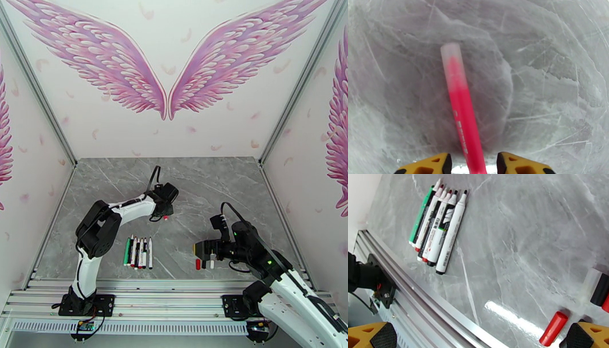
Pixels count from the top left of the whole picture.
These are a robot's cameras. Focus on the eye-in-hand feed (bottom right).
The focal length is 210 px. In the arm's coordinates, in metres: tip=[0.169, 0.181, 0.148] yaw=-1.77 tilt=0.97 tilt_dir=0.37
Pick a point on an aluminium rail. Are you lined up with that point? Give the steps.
Aluminium rail: pixel (426, 307)
Spot straight below the gripper: (563, 310)
Offset right in the image ≈ -0.241 m
Offset up in the image ≈ -0.004 m
Image right, in the arm's axes = (cos(yaw), sin(yaw)) = (cos(-1.77), sin(-1.77)) = (-0.198, -0.980)
Image up, in the arm's axes = (-sin(yaw), cos(yaw)) = (0.980, -0.198)
Move = offset right × image right + offset up × image up = -0.241 × (-0.198, -0.980) + (-0.004) × (0.980, -0.198) = (0.044, 0.237) m
Goal = tip + move = (0.169, 0.181) + (0.044, 0.237) = (0.213, 0.418) m
Length of the move = √(0.044² + 0.237²) = 0.241 m
Lined up (within 0.02 m)? 0.241 ≥ 0.02, so no
